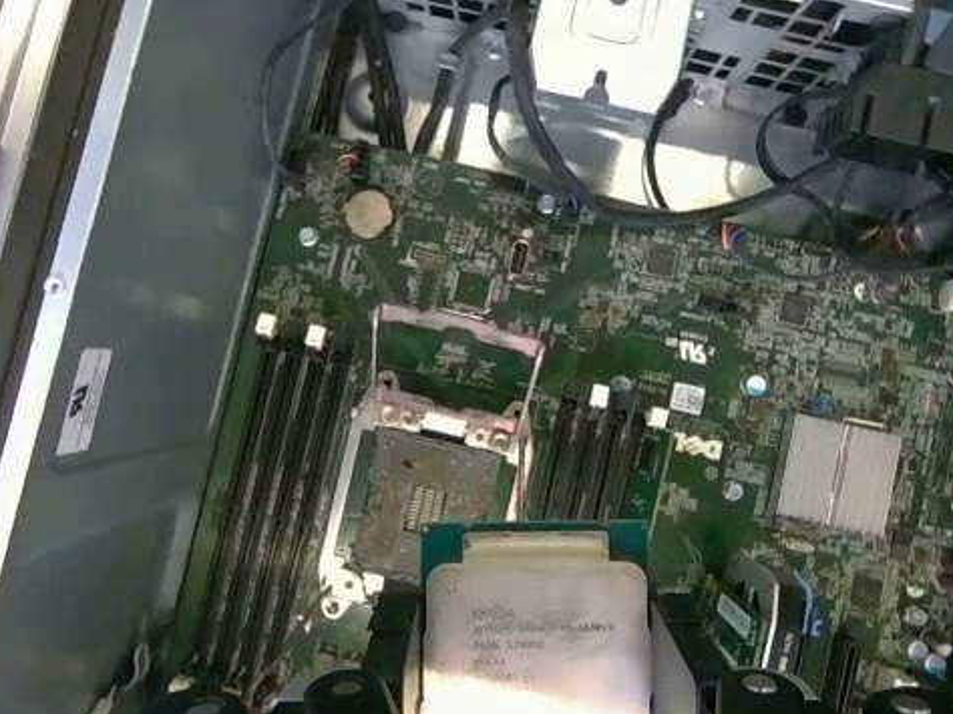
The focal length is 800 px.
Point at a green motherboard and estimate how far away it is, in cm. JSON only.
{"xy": [722, 375], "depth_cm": 32.8}
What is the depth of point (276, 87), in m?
0.310
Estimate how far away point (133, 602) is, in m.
0.294
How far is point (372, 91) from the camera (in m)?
0.346
